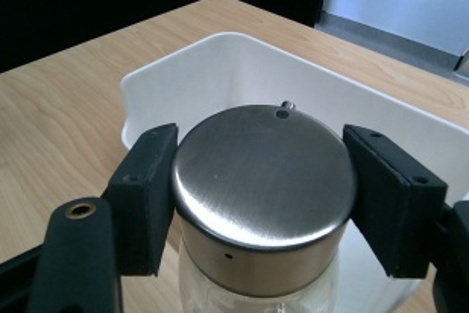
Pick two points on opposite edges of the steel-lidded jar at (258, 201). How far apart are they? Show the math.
Actual size ≈ 3.9 cm
Edge pixels: (177, 212), (355, 189)
Apparent size = √((355 − 177)² + (212 − 189)²) = 179 px
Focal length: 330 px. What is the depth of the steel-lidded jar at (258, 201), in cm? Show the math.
Distance from the camera = focal length × actual size ÷ apparent size = 330 × 3.9 ÷ 179 = 7.2 cm
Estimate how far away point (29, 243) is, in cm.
25.4
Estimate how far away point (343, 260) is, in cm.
23.7
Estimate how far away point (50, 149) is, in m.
0.33
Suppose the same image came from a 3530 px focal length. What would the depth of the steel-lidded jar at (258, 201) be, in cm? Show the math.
Distance from the camera = focal length × actual size ÷ apparent size = 3530 × 3.9 ÷ 179 = 76.9 cm
